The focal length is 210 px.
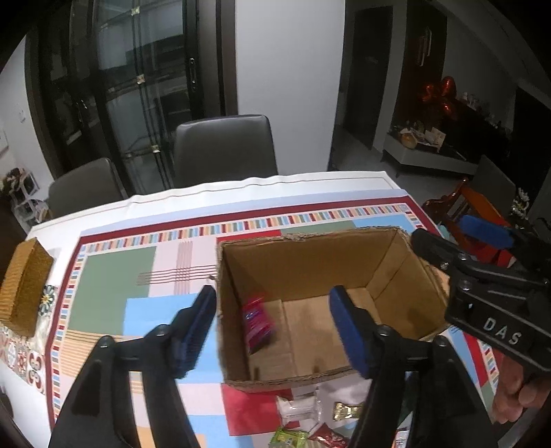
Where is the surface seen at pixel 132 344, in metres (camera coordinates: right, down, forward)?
(-0.061, 0.048, 0.068)

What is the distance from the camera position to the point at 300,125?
45.95 inches

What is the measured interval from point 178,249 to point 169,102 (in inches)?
44.07

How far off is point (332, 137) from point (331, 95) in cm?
29.1

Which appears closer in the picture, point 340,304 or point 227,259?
point 340,304

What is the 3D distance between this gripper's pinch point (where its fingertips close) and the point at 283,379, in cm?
7.1

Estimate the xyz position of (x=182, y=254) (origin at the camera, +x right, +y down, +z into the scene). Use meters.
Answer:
(-0.181, 0.040, 0.396)

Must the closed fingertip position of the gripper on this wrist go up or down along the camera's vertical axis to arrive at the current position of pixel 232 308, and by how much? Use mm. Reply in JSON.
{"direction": "down", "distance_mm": 51}

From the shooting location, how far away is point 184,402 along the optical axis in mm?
210

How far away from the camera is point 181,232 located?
1.434ft

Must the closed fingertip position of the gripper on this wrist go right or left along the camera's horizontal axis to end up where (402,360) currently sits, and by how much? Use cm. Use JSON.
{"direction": "right", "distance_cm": 4.9}

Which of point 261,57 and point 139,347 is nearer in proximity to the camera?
point 139,347

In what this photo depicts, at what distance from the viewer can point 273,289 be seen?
297 mm

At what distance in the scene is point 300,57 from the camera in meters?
0.84

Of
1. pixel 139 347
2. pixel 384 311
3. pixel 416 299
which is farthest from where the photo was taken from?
pixel 384 311

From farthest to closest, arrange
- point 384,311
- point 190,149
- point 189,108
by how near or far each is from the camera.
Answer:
point 189,108 > point 190,149 > point 384,311

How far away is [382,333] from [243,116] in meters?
0.81

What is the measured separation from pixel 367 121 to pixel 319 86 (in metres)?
1.87

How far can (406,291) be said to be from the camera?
0.23 metres

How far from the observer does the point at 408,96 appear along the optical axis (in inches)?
64.04

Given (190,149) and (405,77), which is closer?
(190,149)

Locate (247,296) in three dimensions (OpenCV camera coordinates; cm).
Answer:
(-3.8, 9.1, 30.1)

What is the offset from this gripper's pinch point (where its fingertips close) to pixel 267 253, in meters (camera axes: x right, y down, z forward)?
(-0.006, -0.013, 0.109)

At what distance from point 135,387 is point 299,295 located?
0.31 metres

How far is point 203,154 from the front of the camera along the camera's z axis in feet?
2.36

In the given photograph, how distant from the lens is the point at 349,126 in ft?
9.54

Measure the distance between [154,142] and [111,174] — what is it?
789 millimetres
